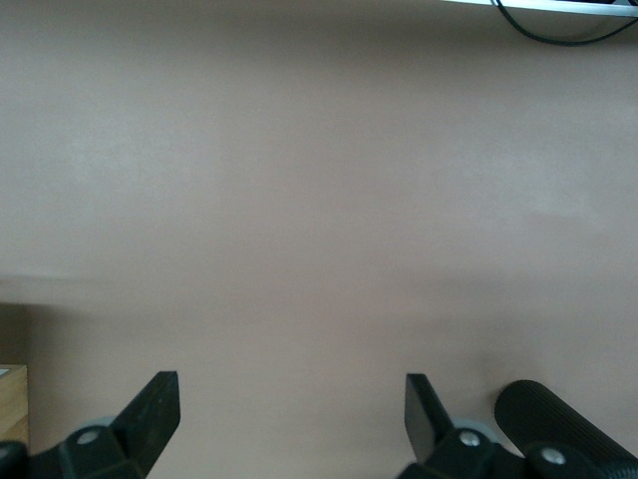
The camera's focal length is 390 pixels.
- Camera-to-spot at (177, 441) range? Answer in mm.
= 575
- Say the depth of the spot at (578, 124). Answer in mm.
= 550
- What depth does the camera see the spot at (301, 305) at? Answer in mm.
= 561
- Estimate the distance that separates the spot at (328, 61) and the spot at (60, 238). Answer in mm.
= 447
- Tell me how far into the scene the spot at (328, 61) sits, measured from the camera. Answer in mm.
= 526
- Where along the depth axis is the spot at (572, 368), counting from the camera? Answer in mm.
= 590
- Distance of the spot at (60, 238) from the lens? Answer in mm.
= 536
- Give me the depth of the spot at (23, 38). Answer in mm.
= 507
